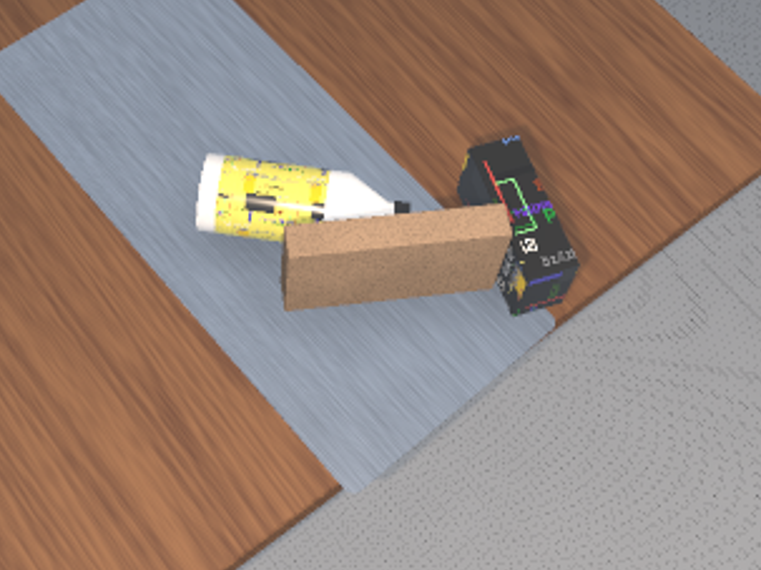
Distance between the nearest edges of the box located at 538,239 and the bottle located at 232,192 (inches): 2.2
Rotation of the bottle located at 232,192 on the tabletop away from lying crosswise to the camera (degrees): 6
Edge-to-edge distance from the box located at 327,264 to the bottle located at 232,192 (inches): 0.4
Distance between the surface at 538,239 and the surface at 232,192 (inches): 9.9
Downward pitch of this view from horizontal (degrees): 63
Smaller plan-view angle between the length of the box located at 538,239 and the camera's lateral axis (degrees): 70
